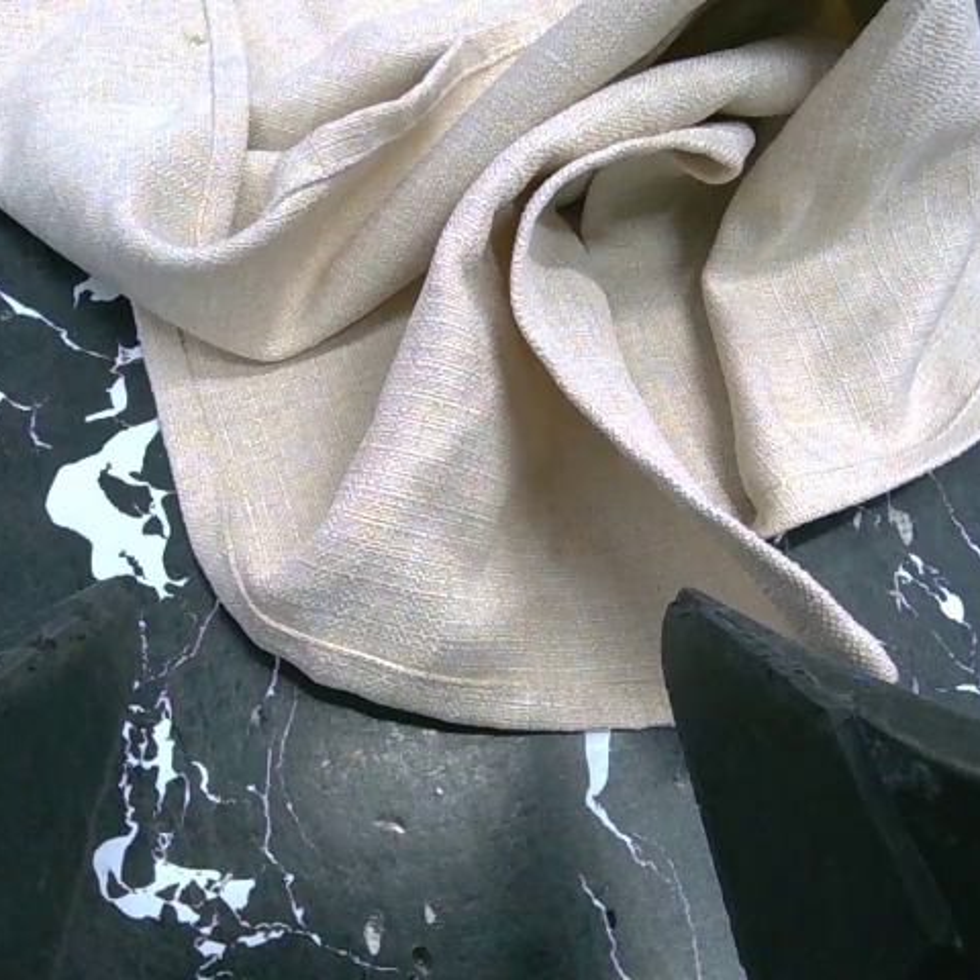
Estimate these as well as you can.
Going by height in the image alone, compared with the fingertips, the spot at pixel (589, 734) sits lower.
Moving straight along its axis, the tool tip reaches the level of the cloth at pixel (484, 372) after 4.5 cm.
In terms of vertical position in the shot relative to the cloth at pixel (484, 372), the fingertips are further down.
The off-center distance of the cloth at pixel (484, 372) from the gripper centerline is 1.6 cm right.
